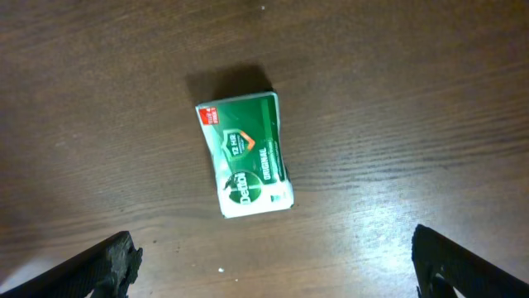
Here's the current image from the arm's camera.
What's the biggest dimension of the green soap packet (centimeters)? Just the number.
8.6
